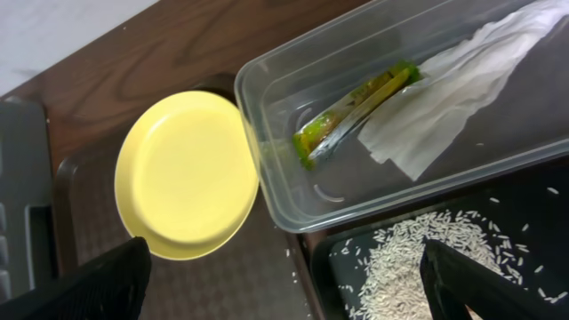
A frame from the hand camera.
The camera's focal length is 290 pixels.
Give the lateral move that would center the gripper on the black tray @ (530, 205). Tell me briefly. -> It comes to 20.1 centimetres to the right.
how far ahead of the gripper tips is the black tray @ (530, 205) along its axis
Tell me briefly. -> 12.5 centimetres or so.
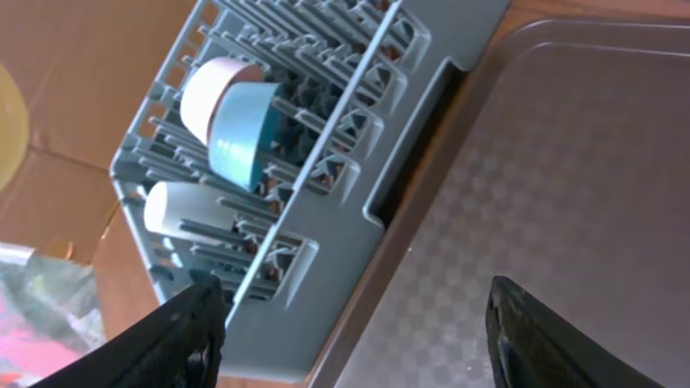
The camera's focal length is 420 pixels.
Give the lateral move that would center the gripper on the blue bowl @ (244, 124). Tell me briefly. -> It comes to 10.0 centimetres to the left.
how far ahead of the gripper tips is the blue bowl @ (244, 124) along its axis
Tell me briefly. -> 29.2 centimetres or so.
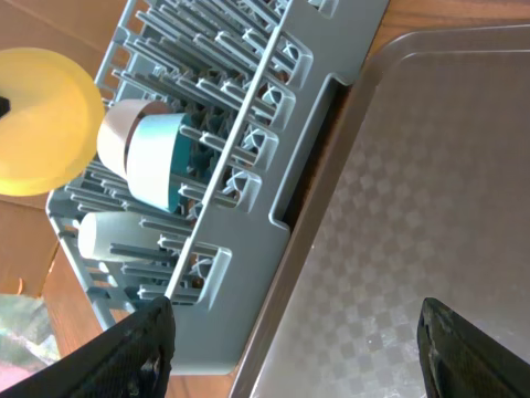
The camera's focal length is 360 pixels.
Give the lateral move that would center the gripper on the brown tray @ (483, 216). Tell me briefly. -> It comes to 12.8 centimetres to the right.
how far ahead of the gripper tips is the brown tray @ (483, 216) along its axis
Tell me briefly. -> 14.3 centimetres or so.
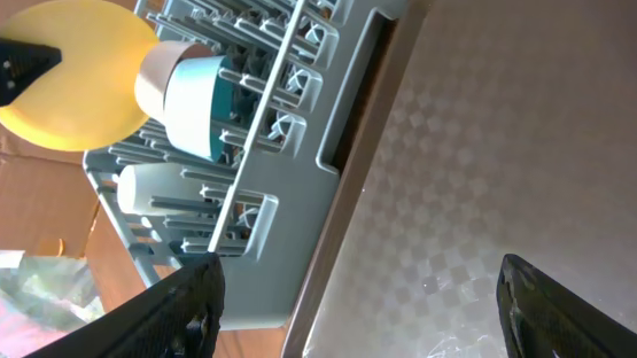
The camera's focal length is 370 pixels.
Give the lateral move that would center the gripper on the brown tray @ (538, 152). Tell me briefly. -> It comes to 11.7 centimetres to the right.
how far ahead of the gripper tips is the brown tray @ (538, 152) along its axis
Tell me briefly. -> 14.7 centimetres or so.
